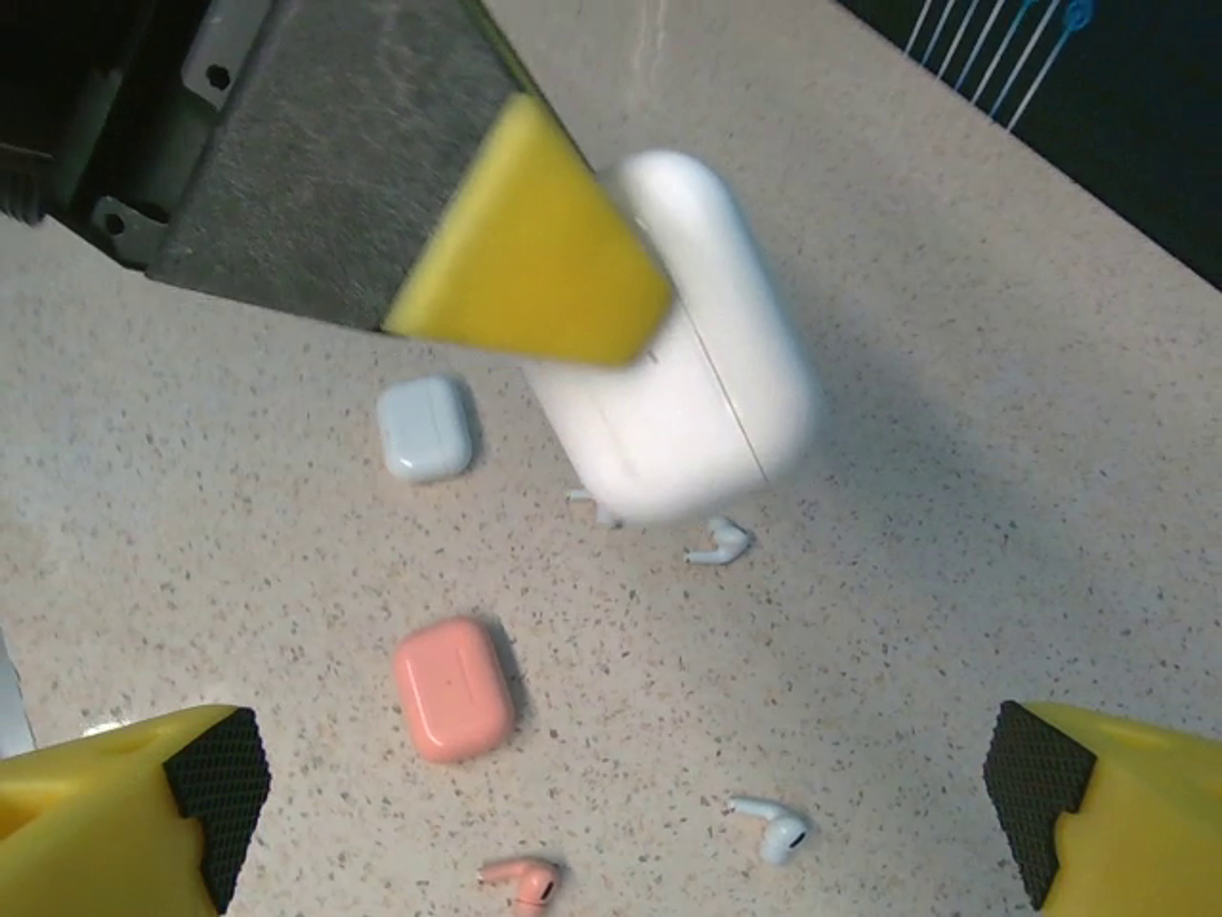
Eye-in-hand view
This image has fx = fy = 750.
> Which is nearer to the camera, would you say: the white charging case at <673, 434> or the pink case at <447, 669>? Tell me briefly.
Going with the white charging case.
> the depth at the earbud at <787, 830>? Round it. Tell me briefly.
Close to 12in.
